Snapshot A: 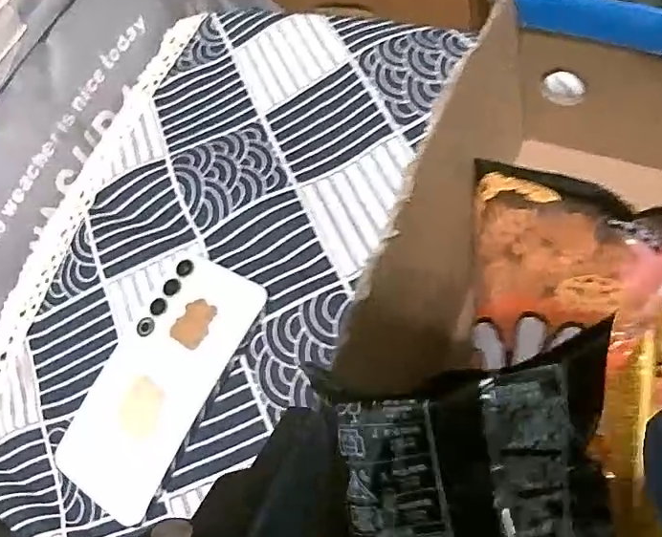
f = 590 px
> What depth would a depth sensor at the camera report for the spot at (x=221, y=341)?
About 328 mm from the camera.
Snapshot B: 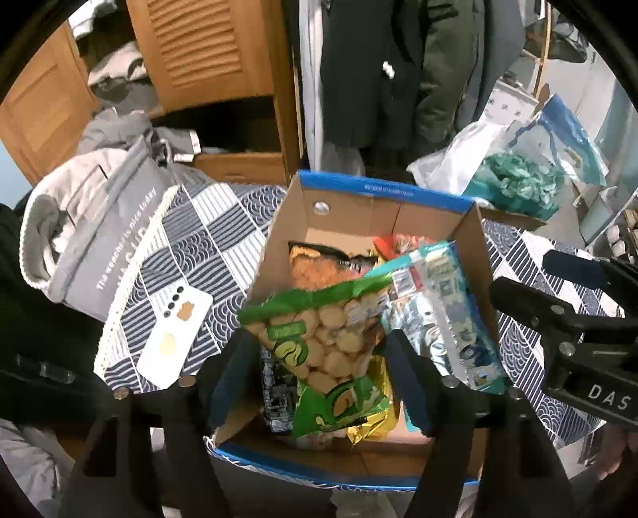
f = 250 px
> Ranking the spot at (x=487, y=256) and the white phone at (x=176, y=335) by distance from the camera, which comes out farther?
I think the white phone at (x=176, y=335).
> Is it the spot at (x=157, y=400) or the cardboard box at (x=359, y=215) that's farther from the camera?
The farther one is the cardboard box at (x=359, y=215).
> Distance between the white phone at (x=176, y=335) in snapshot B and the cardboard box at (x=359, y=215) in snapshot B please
~307 mm
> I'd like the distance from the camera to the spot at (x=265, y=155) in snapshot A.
I'd estimate 384 mm.
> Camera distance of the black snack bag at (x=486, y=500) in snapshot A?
Depth: 146 mm.
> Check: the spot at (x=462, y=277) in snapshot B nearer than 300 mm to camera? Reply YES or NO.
YES
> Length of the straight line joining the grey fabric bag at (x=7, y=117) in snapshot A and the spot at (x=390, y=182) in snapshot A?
About 286 mm, straight-line.
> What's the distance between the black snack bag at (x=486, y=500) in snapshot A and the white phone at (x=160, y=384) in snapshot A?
226 mm or so.
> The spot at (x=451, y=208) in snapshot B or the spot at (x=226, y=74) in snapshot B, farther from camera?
My answer is the spot at (x=226, y=74) in snapshot B.
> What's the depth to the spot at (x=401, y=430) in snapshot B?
The depth is 227 mm.
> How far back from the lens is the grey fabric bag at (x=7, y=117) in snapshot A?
That's 374 mm.
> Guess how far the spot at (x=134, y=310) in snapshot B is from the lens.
It's about 310 mm away.
